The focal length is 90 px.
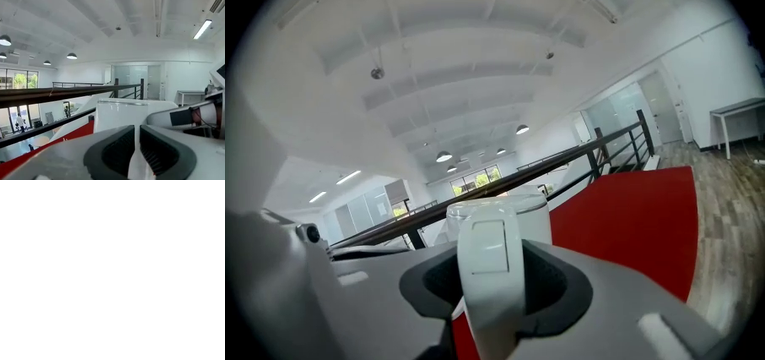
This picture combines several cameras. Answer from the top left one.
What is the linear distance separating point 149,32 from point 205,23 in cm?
251.0

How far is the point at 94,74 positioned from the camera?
526.6 cm

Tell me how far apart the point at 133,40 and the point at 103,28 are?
155.5 cm

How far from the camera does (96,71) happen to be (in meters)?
5.194

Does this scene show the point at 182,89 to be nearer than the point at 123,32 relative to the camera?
Yes

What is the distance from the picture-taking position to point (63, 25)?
3346 millimetres

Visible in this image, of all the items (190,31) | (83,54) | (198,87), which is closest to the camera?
(190,31)

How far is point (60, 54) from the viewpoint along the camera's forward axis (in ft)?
20.881

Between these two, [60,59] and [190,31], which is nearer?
[190,31]

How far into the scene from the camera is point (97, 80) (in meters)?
5.235

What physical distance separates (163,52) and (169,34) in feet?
3.206

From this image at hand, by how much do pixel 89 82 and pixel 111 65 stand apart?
1.956 meters

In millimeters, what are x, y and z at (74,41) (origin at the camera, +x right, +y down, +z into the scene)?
(-2433, -2872, 4970)

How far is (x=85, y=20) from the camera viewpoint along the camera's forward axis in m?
3.187

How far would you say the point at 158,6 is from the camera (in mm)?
1707

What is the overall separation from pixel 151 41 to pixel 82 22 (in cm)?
325.9

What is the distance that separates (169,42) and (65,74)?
6.809 meters

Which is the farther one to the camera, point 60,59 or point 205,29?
point 60,59

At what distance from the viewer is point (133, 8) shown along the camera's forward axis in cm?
218.2

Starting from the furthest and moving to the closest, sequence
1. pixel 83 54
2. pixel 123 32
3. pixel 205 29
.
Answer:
pixel 83 54
pixel 123 32
pixel 205 29

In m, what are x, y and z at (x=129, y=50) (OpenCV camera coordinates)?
(0.772, -1.980, 4.061)

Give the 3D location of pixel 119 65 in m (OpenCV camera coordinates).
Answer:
(0.452, -1.728, 6.244)

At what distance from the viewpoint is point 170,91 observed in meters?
3.484
